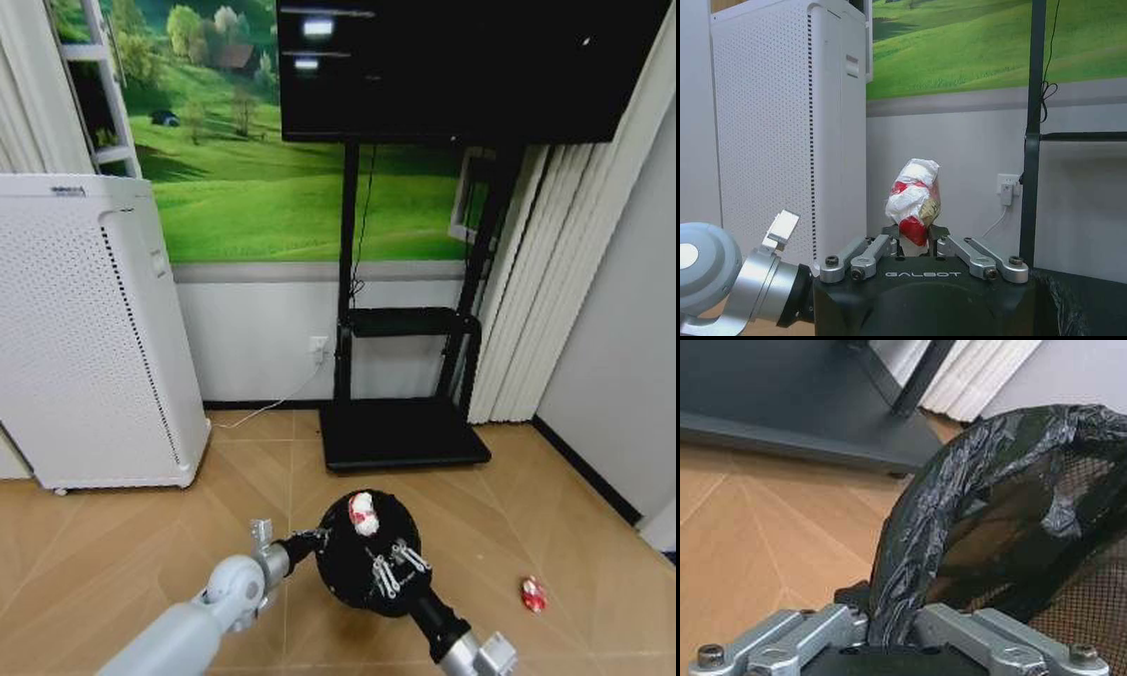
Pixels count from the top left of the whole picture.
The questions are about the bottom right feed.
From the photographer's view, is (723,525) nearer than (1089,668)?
No

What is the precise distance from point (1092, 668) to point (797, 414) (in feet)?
2.240

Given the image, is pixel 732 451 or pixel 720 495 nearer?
pixel 720 495

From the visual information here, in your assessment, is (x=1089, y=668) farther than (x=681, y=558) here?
No

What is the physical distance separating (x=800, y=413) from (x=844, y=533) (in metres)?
0.187

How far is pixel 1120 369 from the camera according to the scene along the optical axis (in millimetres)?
1285

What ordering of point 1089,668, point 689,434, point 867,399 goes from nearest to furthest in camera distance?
point 1089,668 < point 689,434 < point 867,399

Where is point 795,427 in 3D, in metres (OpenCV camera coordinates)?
(-0.151, -0.112, 0.760)

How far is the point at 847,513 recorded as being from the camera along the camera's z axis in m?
0.858

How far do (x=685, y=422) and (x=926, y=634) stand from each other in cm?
50.5

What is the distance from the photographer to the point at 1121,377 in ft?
4.215

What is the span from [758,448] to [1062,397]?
0.886 m

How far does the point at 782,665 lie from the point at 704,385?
0.603 m

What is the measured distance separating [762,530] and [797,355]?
36.9 cm

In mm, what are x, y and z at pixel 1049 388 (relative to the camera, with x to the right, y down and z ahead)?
(357, -294, 1390)

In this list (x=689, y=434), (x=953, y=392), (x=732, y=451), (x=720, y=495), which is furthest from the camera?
(x=953, y=392)

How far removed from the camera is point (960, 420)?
4.744ft

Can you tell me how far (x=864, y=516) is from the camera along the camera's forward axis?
88.3 centimetres

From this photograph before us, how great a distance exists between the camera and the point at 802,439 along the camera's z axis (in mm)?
752

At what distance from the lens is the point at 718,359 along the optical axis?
0.743 metres

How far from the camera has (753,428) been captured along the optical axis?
68.9 centimetres

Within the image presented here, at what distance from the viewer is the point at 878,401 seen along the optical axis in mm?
1018

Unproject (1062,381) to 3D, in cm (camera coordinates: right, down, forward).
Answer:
(38.2, -30.6, 137.0)
